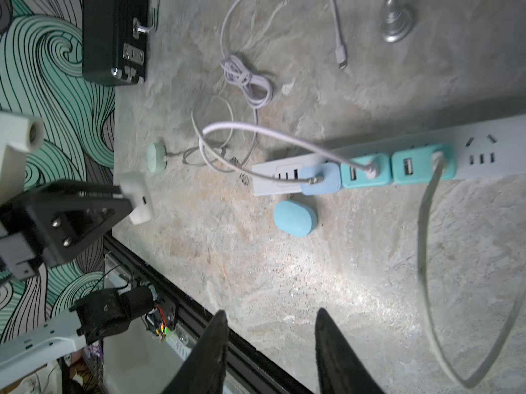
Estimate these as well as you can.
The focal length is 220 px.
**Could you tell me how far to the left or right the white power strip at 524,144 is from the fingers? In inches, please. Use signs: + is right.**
8

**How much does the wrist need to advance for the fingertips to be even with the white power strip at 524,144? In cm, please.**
11

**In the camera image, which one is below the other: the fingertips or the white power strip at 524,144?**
the fingertips

